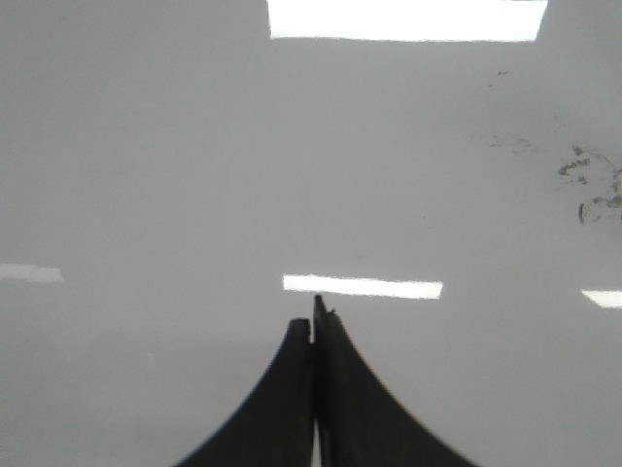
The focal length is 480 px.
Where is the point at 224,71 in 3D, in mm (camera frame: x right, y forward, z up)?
(-63, 366, 115)

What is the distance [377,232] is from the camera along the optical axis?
1.123 ft

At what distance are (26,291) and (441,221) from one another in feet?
0.981

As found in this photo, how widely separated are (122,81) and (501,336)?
13.03 inches

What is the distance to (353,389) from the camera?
80 mm

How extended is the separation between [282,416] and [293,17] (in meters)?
0.354

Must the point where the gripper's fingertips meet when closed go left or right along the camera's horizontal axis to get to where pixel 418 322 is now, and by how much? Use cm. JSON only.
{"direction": "right", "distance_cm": 7.3}

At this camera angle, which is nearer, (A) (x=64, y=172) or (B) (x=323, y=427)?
(B) (x=323, y=427)

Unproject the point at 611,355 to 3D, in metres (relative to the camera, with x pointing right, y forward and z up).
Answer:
(0.204, 0.324, -0.089)

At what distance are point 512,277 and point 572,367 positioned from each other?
0.069m

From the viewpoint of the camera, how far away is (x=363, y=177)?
0.350m

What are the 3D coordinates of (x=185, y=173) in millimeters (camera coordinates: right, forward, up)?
(-90, 353, 36)

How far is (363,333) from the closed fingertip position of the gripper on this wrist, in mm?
221

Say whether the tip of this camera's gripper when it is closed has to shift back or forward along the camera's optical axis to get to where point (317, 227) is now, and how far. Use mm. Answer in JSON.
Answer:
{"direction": "forward", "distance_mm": 227}

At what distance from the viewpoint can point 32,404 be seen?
0.328 meters

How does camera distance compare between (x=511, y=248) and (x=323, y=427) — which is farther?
(x=511, y=248)

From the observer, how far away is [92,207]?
35.0cm

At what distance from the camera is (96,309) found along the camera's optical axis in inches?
13.30

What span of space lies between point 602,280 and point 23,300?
404mm

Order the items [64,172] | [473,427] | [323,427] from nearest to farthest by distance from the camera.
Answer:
[323,427] → [473,427] → [64,172]

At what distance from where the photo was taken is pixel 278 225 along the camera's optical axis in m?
0.344

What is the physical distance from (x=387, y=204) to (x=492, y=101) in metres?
0.112

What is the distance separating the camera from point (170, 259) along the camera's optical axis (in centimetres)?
34.2

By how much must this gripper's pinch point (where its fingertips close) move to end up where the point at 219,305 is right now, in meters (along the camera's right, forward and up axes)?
(-0.065, 0.219, -0.026)

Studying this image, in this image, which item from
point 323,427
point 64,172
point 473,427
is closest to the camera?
point 323,427

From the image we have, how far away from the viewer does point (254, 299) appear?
0.336 m
